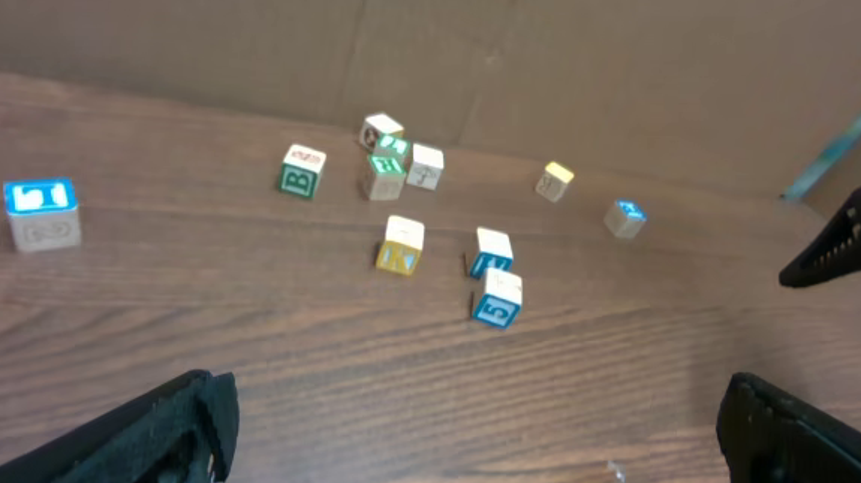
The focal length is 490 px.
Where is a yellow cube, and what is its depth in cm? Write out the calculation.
Position in the image: (400, 251)
Opposite edges: (394, 271), (409, 220)
Span in pixels = √((409 − 394)² + (271 − 220)²) = 53 px
Physical span ≈ 4.1 cm
Distance from the camera = focal length × physical span / span in pixels = 490 × 4.1 / 53 = 37.9 cm
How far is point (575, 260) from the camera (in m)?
0.485
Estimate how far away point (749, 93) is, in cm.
66.9
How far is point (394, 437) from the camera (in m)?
0.279
